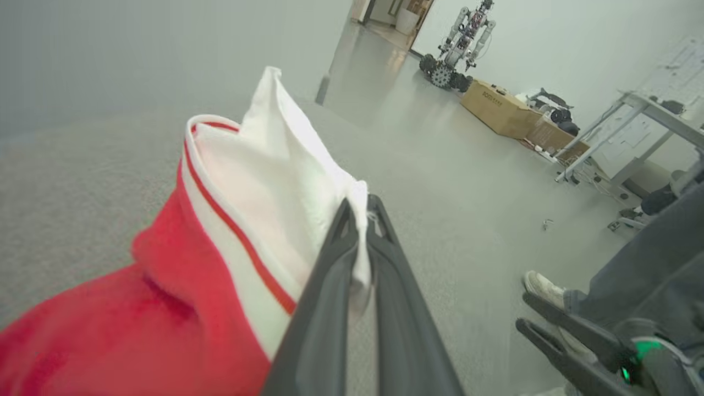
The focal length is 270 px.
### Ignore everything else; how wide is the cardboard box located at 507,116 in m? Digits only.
0.30

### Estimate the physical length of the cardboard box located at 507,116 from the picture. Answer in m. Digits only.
0.64

